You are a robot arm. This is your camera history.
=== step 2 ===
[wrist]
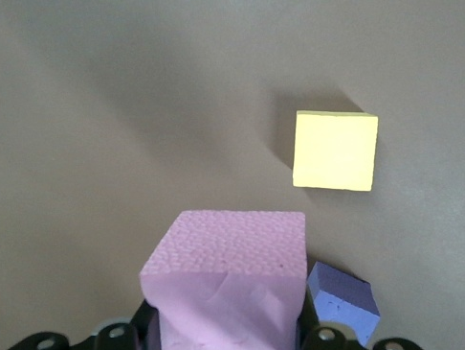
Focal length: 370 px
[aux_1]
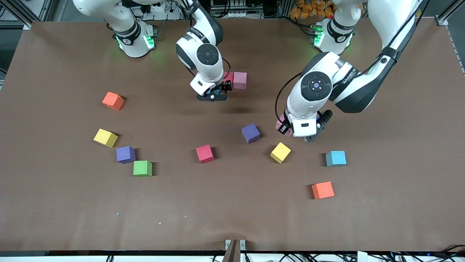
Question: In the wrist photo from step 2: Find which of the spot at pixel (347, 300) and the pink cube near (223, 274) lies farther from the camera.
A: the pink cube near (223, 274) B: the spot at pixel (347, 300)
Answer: B

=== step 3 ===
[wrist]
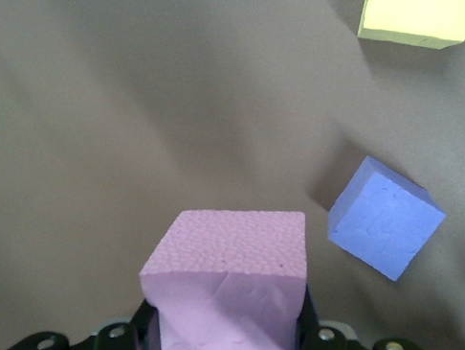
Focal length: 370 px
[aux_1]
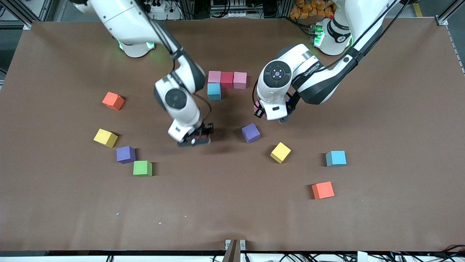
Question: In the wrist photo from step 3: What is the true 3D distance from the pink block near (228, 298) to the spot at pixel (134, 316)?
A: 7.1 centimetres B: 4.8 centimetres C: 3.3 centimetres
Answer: C

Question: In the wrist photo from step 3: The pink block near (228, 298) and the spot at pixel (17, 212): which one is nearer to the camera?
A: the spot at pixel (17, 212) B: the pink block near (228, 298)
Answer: B

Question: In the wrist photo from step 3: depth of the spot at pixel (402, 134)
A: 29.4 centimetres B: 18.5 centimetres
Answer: A

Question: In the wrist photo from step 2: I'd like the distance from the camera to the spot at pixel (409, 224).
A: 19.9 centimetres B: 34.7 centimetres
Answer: B

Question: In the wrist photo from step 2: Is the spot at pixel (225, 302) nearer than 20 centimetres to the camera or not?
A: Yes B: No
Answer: A

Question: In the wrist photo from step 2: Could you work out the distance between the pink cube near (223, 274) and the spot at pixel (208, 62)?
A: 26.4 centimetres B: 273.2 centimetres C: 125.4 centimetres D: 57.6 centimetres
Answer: A

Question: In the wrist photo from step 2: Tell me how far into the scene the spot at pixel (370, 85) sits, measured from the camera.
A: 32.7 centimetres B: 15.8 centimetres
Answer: A

